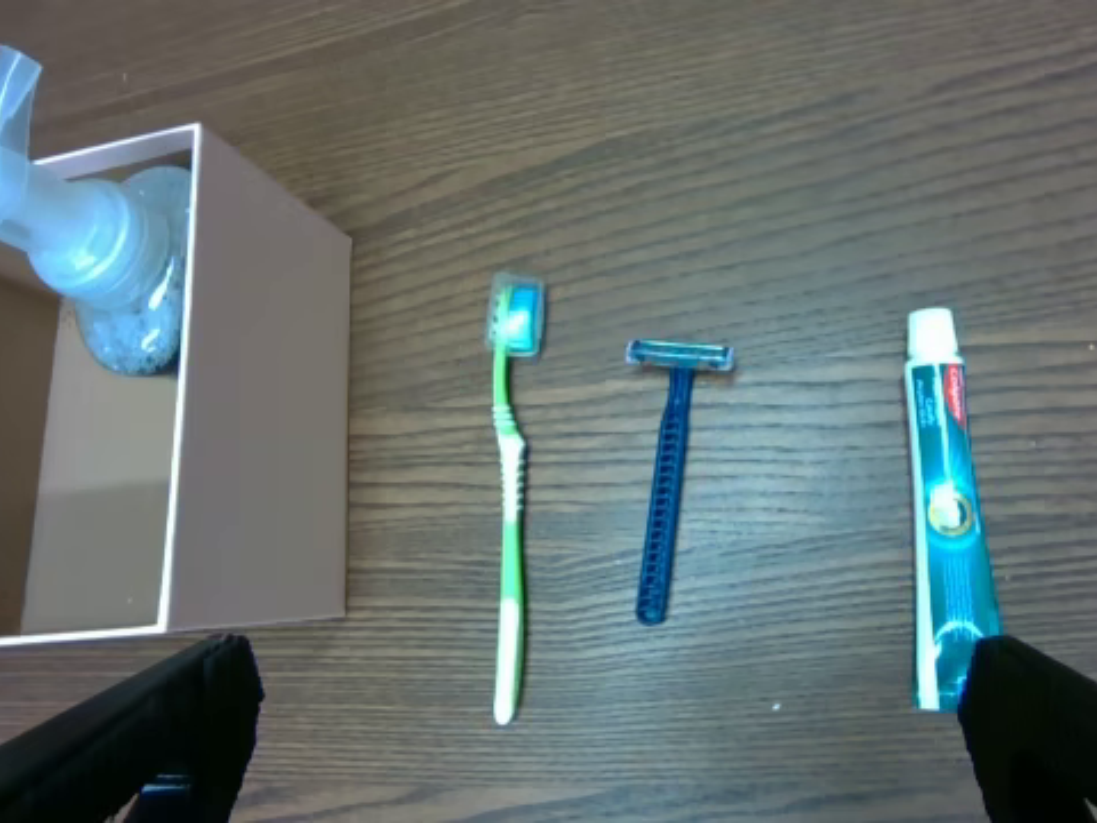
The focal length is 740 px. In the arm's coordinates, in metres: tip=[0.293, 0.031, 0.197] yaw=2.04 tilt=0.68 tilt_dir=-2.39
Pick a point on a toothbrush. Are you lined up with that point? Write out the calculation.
Toothbrush: at (517, 307)
Spot straight below the gripper: (715, 611)
Error right in the image ≈ -0.082 m
Error up in the image ≈ 0.129 m
Image right, in the arm's axes = (cos(yaw), sin(yaw)) = (cos(2.04), sin(2.04)) = (-0.452, 0.892)
Image up, in the arm's axes = (-sin(yaw), cos(yaw)) = (-0.892, -0.452)
Move = error right × image right + error up × image up = -0.082 × (-0.452, 0.892) + 0.129 × (-0.892, -0.452) = (-0.078, -0.131) m
New position = tip + move = (0.293, 0.031) + (-0.078, -0.131) = (0.215, -0.100) m
Length of the move = √((-0.078)² + (-0.131)²) = 0.152 m
Lined up (within 0.02 m)? 0.152 ≥ 0.02, so no
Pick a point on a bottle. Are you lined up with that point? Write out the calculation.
Bottle: at (99, 229)
Spot straight below the gripper: (715, 611)
Error right in the image ≈ -0.189 m
Error up in the image ≈ 0.123 m
Image right, in the arm's axes = (cos(yaw), sin(yaw)) = (cos(2.04), sin(2.04)) = (-0.452, 0.892)
Image up, in the arm's axes = (-sin(yaw), cos(yaw)) = (-0.892, -0.452)
Move = error right × image right + error up × image up = -0.189 × (-0.452, 0.892) + 0.123 × (-0.892, -0.452) = (-0.024, -0.224) m
New position = tip + move = (0.293, 0.031) + (-0.024, -0.224) = (0.269, -0.193) m
Length of the move = √((-0.024)² + (-0.224)²) = 0.225 m
Lined up (within 0.02 m)? 0.225 ≥ 0.02, so no
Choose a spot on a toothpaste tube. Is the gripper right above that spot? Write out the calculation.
Toothpaste tube: at (958, 618)
Spot straight below the gripper: (715, 611)
Error right in the image ≈ 0.086 m
Error up in the image ≈ 0.000 m
Image right, in the arm's axes = (cos(yaw), sin(yaw)) = (cos(2.04), sin(2.04)) = (-0.452, 0.892)
Image up, in the arm's axes = (-sin(yaw), cos(yaw)) = (-0.892, -0.452)
Move = error right × image right + error up × image up = 0.086 × (-0.452, 0.892) + 0.000 × (-0.892, -0.452) = (-0.039, 0.077) m
New position = tip + move = (0.293, 0.031) + (-0.039, 0.077) = (0.254, 0.108) m
Length of the move = √((-0.039)² + 0.077²) = 0.086 m
Lined up (within 0.02 m)? 0.086 ≥ 0.02, so no
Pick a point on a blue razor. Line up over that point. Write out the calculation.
Blue razor: at (689, 357)
Spot straight below the gripper: (715, 611)
Error right in the image ≈ -0.007 m
Error up in the image ≈ 0.101 m
Image right, in the arm's axes = (cos(yaw), sin(yaw)) = (cos(2.04), sin(2.04)) = (-0.452, 0.892)
Image up, in the arm's axes = (-sin(yaw), cos(yaw)) = (-0.892, -0.452)
Move = error right × image right + error up × image up = -0.007 × (-0.452, 0.892) + 0.101 × (-0.892, -0.452) = (-0.087, -0.052) m
New position = tip + move = (0.293, 0.031) + (-0.087, -0.052) = (0.206, -0.021) m
Length of the move = √((-0.087)² + (-0.052)²) = 0.101 m
Lined up before the move (within 0.02 m)? 0.101 ≥ 0.02, so no
